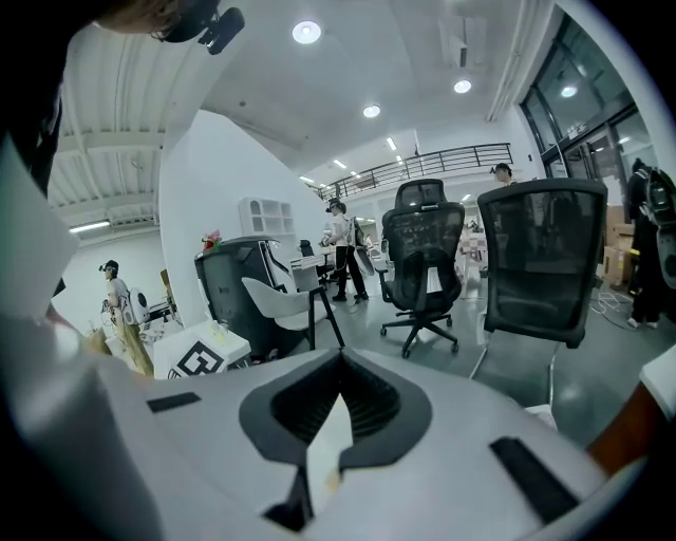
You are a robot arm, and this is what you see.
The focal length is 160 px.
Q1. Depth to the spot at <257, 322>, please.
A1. around 113.6 centimetres

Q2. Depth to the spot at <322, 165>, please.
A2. around 609.5 centimetres

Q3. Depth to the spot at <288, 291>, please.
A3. around 146.3 centimetres

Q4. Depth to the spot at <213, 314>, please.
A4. around 122.8 centimetres

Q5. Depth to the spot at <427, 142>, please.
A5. around 430.1 centimetres

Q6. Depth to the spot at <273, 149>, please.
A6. around 507.1 centimetres

